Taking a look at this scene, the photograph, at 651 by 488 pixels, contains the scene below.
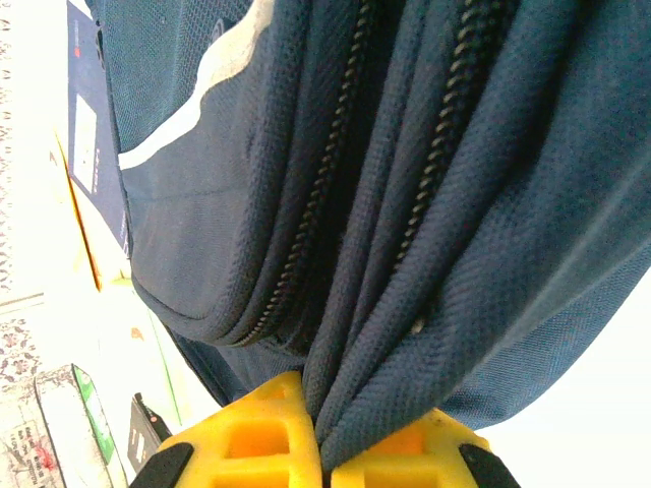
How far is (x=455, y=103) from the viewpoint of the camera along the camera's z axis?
0.047 metres

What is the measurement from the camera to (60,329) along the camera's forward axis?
2.526 feet

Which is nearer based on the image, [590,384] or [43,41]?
[590,384]

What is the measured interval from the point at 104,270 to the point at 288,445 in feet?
1.437

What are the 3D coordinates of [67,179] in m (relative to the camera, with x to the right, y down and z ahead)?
(-0.292, -0.078, 0.449)

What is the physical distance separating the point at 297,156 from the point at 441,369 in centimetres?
3.8

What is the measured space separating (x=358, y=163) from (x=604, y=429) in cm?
14.4

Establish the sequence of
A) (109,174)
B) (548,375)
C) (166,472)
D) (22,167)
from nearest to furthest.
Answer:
(166,472) < (548,375) < (109,174) < (22,167)

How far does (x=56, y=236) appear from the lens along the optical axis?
60.0 cm

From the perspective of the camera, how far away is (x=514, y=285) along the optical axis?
46 millimetres

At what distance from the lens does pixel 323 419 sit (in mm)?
65

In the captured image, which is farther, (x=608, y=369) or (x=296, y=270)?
(x=608, y=369)

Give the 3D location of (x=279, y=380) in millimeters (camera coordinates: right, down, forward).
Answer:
(-10, 29, 87)

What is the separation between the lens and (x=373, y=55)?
0.057 metres

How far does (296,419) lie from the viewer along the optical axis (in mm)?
71

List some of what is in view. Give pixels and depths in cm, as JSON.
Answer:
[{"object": "zip", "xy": [436, 153], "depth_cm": 5.0}]

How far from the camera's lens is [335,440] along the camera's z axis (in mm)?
61
